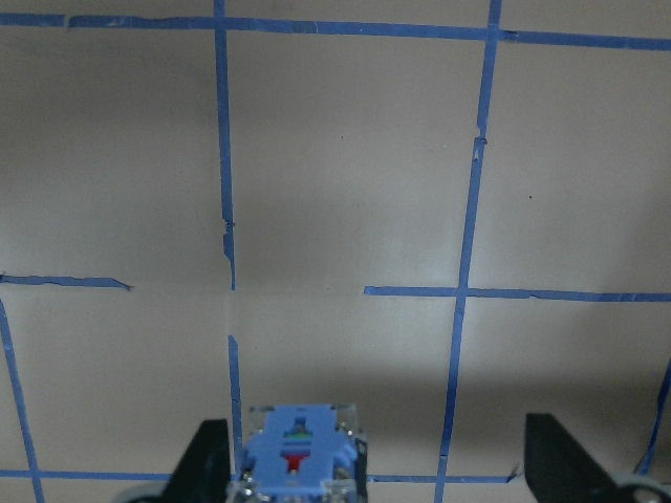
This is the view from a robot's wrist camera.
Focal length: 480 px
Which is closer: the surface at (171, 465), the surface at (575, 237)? The surface at (575, 237).
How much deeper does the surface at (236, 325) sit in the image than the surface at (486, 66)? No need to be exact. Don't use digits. Seven centimetres.
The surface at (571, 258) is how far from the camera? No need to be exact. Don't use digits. Forty-nine centimetres.
